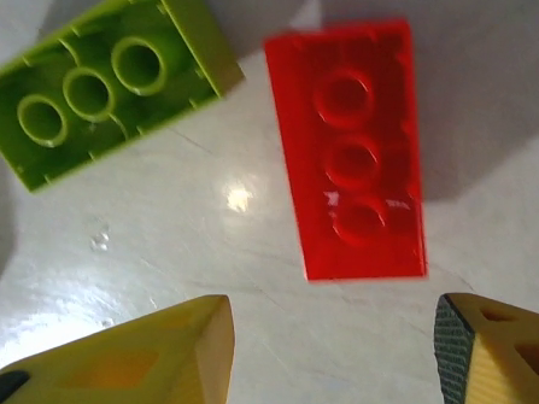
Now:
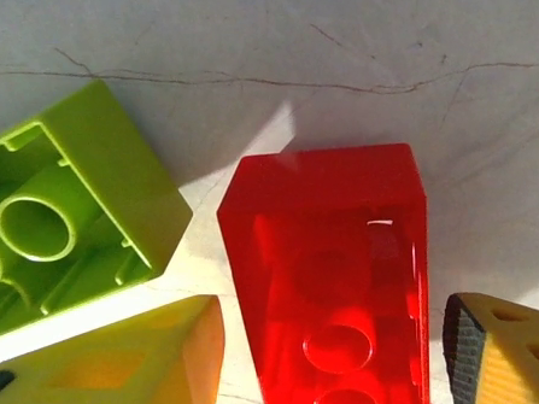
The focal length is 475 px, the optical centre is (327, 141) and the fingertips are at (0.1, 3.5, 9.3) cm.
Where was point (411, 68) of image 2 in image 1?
out of view
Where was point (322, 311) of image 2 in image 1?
[341, 133]
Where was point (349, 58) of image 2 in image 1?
out of view
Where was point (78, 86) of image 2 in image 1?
out of view
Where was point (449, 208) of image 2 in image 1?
[441, 76]
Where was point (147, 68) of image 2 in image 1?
out of view
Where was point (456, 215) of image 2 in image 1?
[446, 83]
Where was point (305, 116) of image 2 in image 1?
out of view
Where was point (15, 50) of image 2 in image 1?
out of view
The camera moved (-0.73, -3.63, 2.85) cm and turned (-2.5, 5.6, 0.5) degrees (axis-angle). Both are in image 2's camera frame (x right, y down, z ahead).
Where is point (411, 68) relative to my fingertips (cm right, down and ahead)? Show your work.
In image 1: out of view, so can't triangulate
Depth by eye ≈ 8.6 cm
Right of the camera = (x − centre x) × depth ÷ focal length = (411 − 327) × 8.6 ÷ 475 = 1.5 cm
Down from the camera = (y − centre y) × depth ÷ focal length = (68 − 141) × 8.6 ÷ 475 = -1.3 cm
From the fingertips = (right, down, depth) − fingertips = (1.5, -1.3, 8.6) − (0.1, 3.5, 9.3) = (1.4, -4.8, -0.7) cm
If I closed now, would that point be between the fingertips? no
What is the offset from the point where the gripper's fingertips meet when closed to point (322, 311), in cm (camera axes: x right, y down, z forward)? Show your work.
In image 1: (341, 133)
Lens distortion: small
With the camera's turn undone = (341, 133) rotated by (2.5, -5.6, -0.5) degrees = (294, 112)
Disparity in y = 112 − 311 = -199 px
Pixels from centre = 112 − 141 = -29 px
Depth = (focal length × move down − pixels from centre × move ahead) ÷ disparity = (475 × (-3.63) − (-29) × 2.85) ÷ (-199) = (-1724.25 − (-82.65)) ÷ (-199) = -1641.6 ÷ (-199) = 8.2 cm
Right of the camera = (x − centre x) × depth ÷ focal length = (322 − 327) × 8.2 ÷ 475 = -0.1 cm
Down from the camera = (y − centre y) × depth ÷ focal length = (311 − 141) × 8.2 ÷ 475 = 2.9 cm
From the fingertips = (right, down, depth) − fingertips = (-0.1, 2.9, 8.2) − (0.1, 3.5, 9.3) = (-0.2, -0.6, -1.1) cm
If I closed now, would that point be between the fingertips? yes
